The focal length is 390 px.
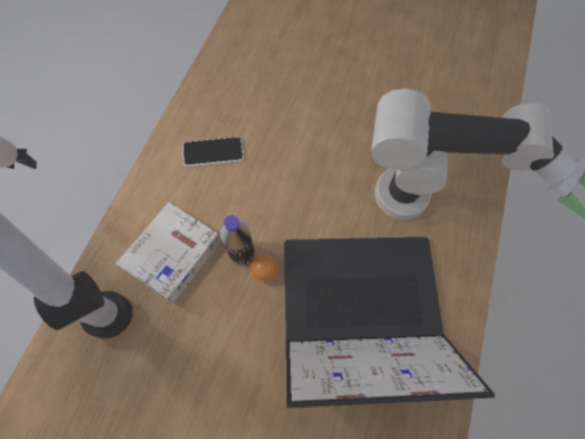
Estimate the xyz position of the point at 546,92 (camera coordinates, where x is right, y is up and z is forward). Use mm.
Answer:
(1547, 771, 2344)

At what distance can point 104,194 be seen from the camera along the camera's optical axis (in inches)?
80.10

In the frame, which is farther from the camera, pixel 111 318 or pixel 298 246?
pixel 298 246

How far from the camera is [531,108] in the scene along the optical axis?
0.877 meters

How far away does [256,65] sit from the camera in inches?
46.14

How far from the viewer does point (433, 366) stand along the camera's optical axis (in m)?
0.728

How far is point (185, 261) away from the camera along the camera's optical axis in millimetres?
882

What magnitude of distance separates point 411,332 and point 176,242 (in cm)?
56.7

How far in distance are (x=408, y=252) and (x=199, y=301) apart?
0.505m

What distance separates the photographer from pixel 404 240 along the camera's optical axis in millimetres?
946

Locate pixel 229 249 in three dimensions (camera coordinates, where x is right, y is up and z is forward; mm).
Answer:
(-130, -63, 824)

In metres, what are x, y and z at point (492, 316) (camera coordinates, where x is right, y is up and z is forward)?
(0.955, -0.463, 1.800)

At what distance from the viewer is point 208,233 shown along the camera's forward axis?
90.9 centimetres

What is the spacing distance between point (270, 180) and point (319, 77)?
1.205ft

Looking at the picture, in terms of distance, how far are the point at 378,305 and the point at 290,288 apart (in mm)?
206

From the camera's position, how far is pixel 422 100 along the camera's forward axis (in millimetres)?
750

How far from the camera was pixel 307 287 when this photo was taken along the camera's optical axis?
89.7 cm

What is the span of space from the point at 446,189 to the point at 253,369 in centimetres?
65.9

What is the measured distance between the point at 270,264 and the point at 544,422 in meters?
1.577
